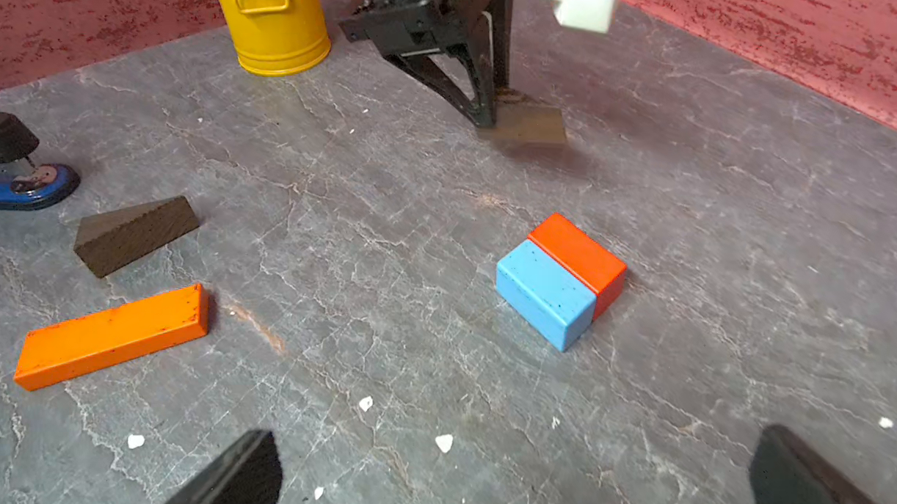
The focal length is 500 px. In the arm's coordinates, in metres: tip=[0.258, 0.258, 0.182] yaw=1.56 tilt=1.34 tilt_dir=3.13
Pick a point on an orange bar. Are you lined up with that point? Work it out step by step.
Orange bar: pixel (72, 348)
Where the gripper would land, going straight down: below the image
Gap right in the image ≈ -0.239 m
Gap up in the image ≈ 0.112 m
Image right, in the arm's axes = (cos(yaw), sin(yaw)) = (cos(1.56), sin(1.56)) = (0.011, 1.000)
Image up, in the arm's axes = (-sin(yaw), cos(yaw)) = (-1.000, 0.011)
Move = gap right · image right + gap up · image up = -0.239 · (0.011, 1.000) + 0.112 · (-1.000, 0.011) = (-0.115, -0.238) m
Target = tip + move = (0.258, 0.258) + (-0.115, -0.238) = (0.143, 0.020) m
Length of the move = √((-0.115)² + (-0.238)²) = 0.264 m
Lined up (within 0.02 m)? 0.264 ≥ 0.02, so no
